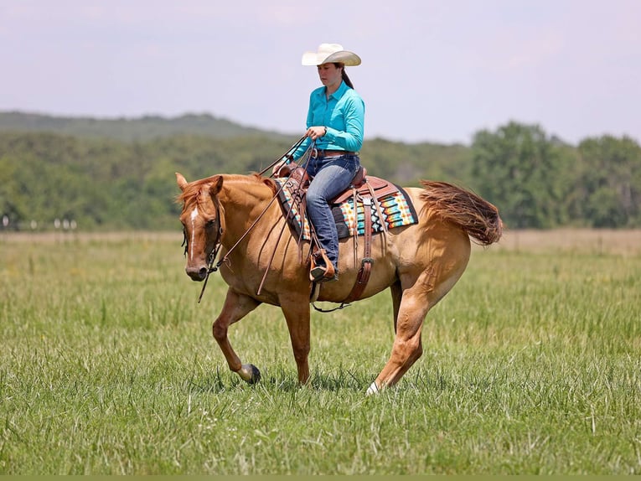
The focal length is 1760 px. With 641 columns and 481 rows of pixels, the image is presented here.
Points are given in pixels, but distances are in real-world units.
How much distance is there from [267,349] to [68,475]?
9705 millimetres

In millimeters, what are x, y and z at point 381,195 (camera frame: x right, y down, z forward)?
(571, -418, 16406)

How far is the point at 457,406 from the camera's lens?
13609 millimetres

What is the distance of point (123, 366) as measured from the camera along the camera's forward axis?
58.5 ft

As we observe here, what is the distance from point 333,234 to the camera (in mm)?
15555

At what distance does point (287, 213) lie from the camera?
15.8m

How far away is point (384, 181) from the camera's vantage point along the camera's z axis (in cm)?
1658

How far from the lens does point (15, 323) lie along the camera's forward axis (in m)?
24.8

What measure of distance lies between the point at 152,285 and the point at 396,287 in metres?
19.8

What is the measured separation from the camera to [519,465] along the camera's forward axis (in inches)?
433

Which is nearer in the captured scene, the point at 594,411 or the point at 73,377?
the point at 594,411

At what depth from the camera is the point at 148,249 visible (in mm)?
70189

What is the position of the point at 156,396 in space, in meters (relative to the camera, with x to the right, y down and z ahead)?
(-1.33, 1.27, 14.28)

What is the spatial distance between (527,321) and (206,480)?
46.4 feet

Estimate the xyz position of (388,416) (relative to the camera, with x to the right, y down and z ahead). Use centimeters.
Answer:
(50, 130, 1306)

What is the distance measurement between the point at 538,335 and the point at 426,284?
23.1 feet

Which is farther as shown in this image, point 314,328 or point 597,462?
point 314,328

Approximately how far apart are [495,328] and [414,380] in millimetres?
7404

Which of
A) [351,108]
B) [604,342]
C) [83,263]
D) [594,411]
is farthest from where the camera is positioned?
[83,263]

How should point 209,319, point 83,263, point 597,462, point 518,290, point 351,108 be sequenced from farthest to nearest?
1. point 83,263
2. point 518,290
3. point 209,319
4. point 351,108
5. point 597,462

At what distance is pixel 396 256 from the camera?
16.3 metres

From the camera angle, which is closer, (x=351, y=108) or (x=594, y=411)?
(x=594, y=411)

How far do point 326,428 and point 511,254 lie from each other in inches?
2085
